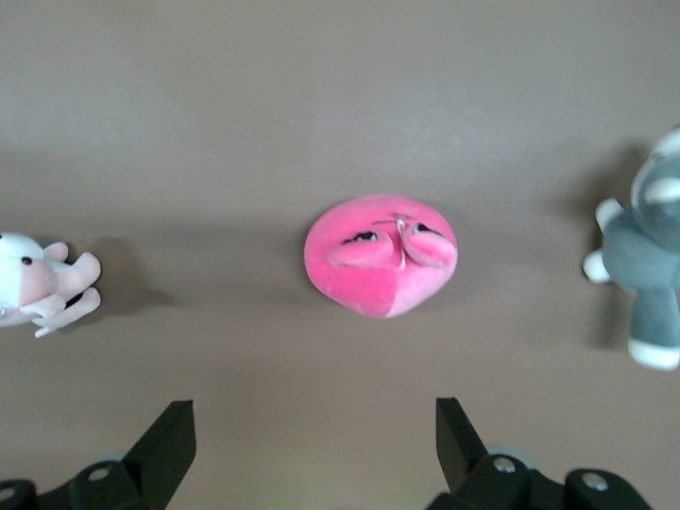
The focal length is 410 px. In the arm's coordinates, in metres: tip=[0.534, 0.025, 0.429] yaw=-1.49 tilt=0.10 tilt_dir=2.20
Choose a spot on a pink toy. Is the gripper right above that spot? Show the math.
Pink toy: pixel (380, 252)
Where the gripper would land: (353, 266)
Offset right in the image ≈ 0.029 m
Offset up in the image ≈ 0.023 m
Image right, in the arm's axes = (cos(yaw), sin(yaw)) = (cos(-1.49), sin(-1.49)) = (0.081, -0.997)
Image up, in the arm's axes = (-sin(yaw), cos(yaw)) = (0.997, 0.081)
Move = offset right × image right + offset up × image up = 0.029 × (0.081, -0.997) + 0.023 × (0.997, 0.081) = (0.025, -0.027) m
Target = tip + move = (0.534, 0.025) + (0.025, -0.027) = (0.559, -0.002) m
Distance to move = √(0.025² + (-0.027)²) = 0.037 m
Lined up (within 0.02 m)? 0.037 ≥ 0.02, so no
